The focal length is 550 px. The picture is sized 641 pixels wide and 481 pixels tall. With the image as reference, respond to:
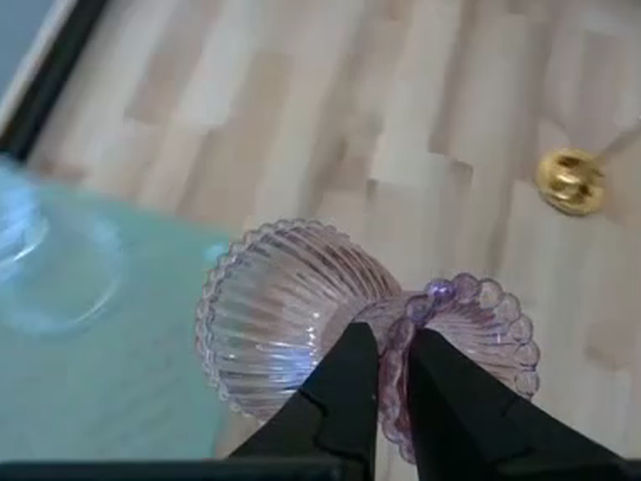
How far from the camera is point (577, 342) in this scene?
17.92 inches

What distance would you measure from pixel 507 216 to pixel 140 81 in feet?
1.14

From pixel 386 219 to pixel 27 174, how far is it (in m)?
0.30

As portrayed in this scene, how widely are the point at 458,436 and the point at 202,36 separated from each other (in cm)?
50.5

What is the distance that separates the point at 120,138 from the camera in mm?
468

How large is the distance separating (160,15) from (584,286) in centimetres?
45.6

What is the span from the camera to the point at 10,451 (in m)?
0.38

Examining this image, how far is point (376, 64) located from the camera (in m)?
0.52

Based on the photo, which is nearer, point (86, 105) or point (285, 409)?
point (285, 409)

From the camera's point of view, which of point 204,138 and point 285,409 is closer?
point 285,409

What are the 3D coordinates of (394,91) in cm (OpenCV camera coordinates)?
(7.0, -14.0, 51.4)

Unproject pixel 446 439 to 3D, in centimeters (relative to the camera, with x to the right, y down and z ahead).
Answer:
(1.7, 2.7, 7.3)

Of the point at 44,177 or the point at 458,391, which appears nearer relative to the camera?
the point at 458,391

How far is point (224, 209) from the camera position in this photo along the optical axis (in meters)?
0.46

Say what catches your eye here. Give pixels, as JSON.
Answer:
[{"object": "pink glass holder", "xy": [362, 313]}]

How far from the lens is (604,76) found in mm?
547

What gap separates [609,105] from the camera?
0.54 m

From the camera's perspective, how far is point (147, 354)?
0.41m
